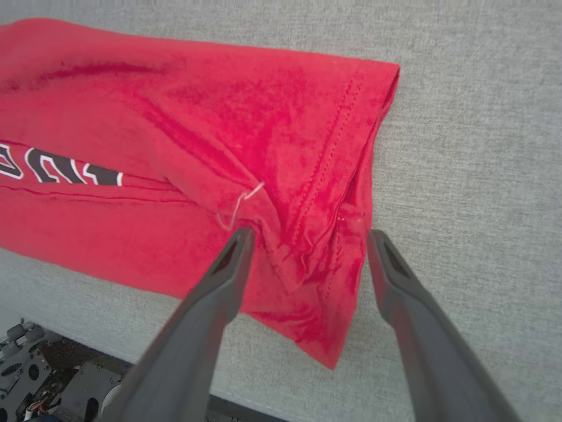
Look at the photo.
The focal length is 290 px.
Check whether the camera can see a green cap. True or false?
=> false
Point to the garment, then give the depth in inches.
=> (158, 105), 6.0in
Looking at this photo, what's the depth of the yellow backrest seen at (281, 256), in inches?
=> no yellow backrest in this image
